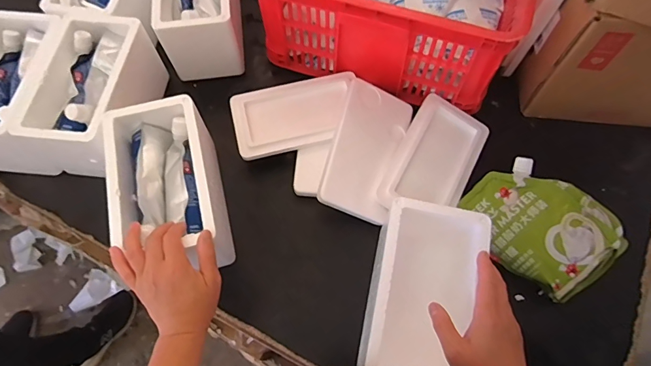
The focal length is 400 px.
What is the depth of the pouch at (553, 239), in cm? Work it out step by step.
Edge pixels: (479, 180), (603, 273)
Actual size ~ 22.9 cm
Apparent size = sqrt((603 - 479)**2 + (273 - 180)**2) = 155 px
Depth = focal length * actual size / apparent size = 400 * 22.9 / 155 = 59.1 cm
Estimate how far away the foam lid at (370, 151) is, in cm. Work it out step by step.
Edge pixels: (385, 92), (350, 214)
Actual size ~ 20.5 cm
Apparent size = sqrt((385 - 350)**2 + (214 - 92)**2) = 127 px
Depth = focal length * actual size / apparent size = 400 * 20.5 / 127 = 64.6 cm
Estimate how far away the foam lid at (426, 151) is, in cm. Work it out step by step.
Edge pixels: (442, 98), (387, 208)
Actual size ~ 20.0 cm
Apparent size = sqrt((442 - 387)**2 + (208 - 98)**2) = 123 px
Depth = focal length * actual size / apparent size = 400 * 20.0 / 123 = 65.0 cm
